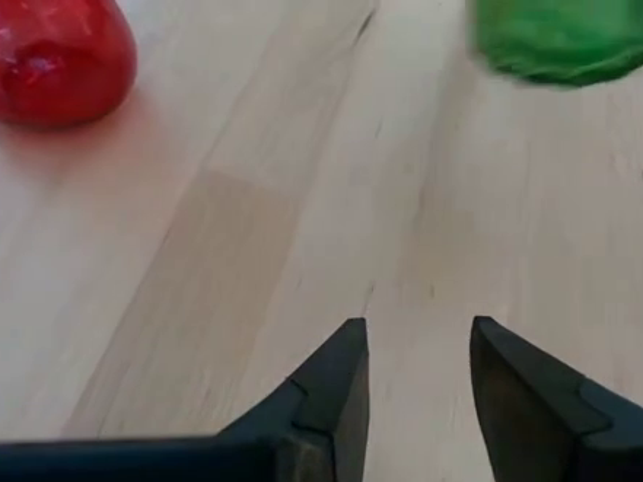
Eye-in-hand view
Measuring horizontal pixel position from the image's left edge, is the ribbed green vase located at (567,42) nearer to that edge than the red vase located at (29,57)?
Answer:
no
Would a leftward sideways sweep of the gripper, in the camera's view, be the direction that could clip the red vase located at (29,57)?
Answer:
yes
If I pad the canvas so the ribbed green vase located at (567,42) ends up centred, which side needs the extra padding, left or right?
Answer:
right
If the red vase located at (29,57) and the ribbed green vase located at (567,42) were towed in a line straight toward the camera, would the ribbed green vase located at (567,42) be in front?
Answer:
no
